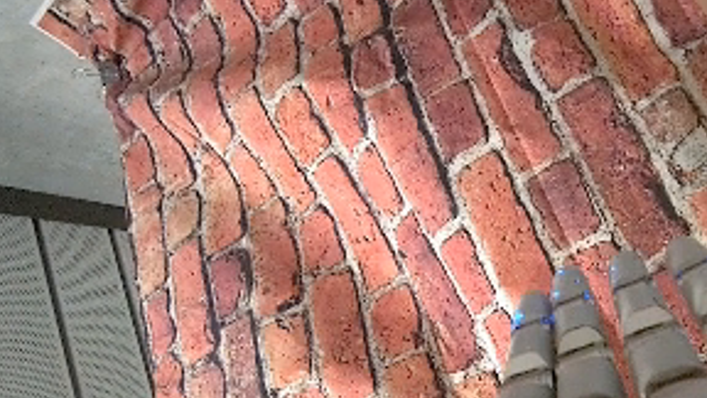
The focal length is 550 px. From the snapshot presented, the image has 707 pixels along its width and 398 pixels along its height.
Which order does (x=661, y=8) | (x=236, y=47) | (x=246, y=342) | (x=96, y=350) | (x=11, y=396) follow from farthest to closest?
1. (x=96, y=350)
2. (x=11, y=396)
3. (x=236, y=47)
4. (x=246, y=342)
5. (x=661, y=8)

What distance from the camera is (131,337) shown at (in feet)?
5.570

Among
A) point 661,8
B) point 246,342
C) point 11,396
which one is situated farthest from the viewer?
point 11,396

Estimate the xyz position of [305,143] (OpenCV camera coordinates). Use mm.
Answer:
(-56, -65, 800)

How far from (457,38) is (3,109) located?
47.74 inches

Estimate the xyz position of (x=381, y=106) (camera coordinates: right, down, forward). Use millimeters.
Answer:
(41, -102, 708)

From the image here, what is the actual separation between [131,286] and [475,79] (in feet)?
4.690

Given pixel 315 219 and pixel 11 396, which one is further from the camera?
pixel 11 396

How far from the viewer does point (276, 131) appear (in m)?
0.832

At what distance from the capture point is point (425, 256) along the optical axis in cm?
66.6

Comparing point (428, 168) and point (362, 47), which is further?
point (362, 47)

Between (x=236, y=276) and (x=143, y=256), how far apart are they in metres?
0.216

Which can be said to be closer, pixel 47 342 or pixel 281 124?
pixel 281 124

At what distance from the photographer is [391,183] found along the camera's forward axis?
2.261 ft

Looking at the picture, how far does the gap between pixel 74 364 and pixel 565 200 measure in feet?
4.618

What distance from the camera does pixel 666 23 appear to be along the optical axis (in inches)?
22.02

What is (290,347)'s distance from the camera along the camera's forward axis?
2.324 ft

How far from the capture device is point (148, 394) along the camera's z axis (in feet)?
5.342

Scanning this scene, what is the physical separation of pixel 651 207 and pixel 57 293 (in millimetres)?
1563

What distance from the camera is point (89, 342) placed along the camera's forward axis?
161.8cm

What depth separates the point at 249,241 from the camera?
0.846m

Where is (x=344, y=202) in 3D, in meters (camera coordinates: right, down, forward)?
(-0.005, 0.007, 0.769)

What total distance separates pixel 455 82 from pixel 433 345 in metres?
0.291
